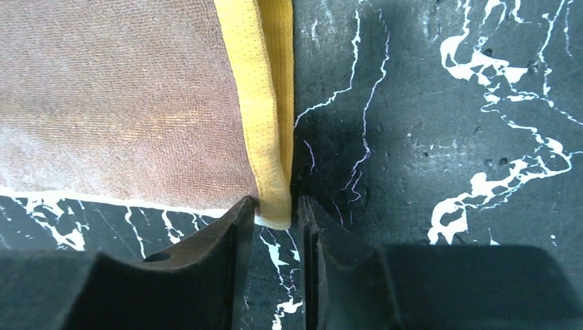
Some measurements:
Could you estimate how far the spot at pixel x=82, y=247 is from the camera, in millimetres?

215 mm

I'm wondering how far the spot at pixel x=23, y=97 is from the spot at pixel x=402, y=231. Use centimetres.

21.7 cm

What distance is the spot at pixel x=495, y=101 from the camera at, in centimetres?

11.4 cm

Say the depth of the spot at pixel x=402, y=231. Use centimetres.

14.5 cm

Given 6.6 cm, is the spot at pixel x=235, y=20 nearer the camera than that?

Nope

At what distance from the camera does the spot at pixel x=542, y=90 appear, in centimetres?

10.9 cm

